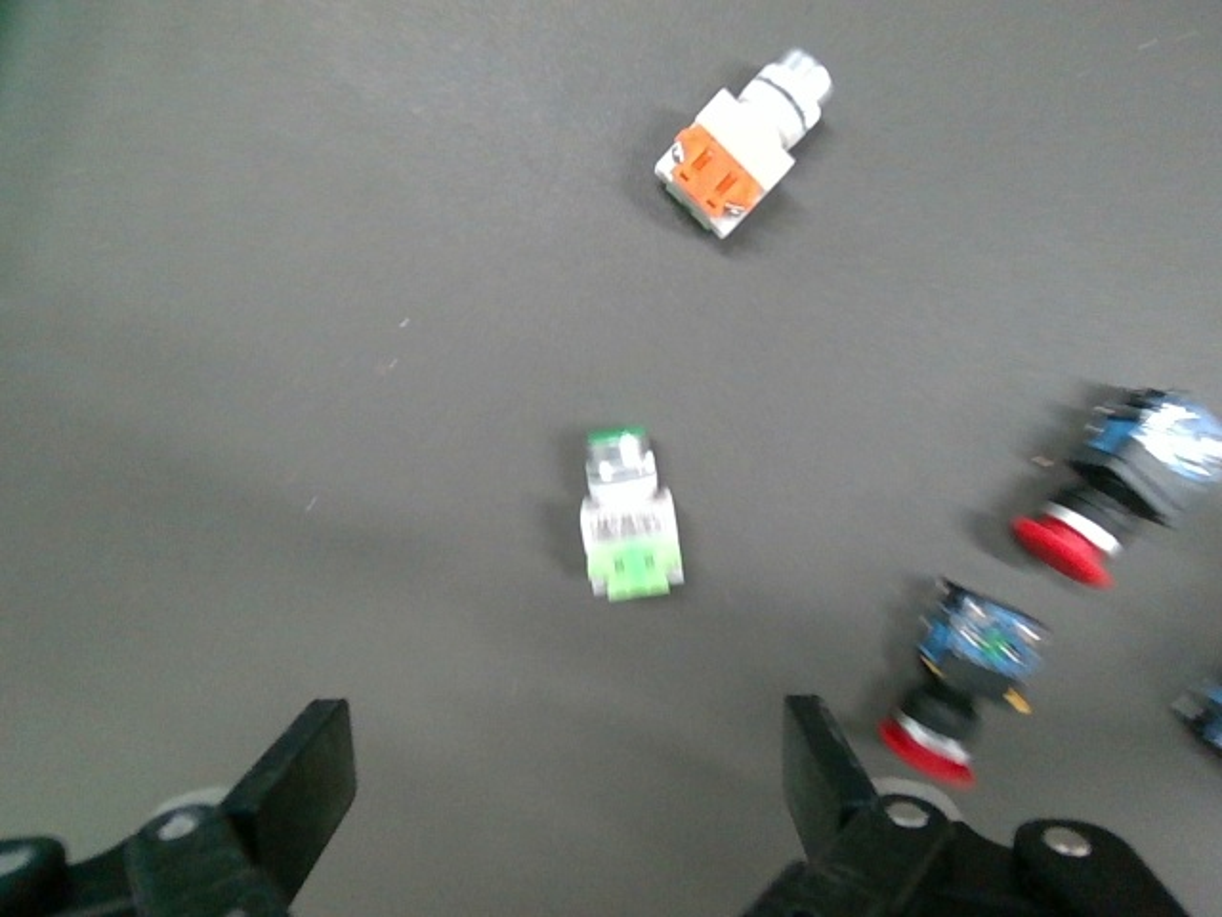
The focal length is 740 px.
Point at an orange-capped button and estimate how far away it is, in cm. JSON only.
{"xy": [747, 142], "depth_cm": 26.1}
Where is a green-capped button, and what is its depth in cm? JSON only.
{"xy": [627, 522], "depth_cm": 28.3}
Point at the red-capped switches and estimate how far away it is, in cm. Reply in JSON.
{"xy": [965, 671], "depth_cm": 29.2}
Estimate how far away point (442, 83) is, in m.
0.283
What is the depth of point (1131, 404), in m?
0.293
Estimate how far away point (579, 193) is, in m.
0.290
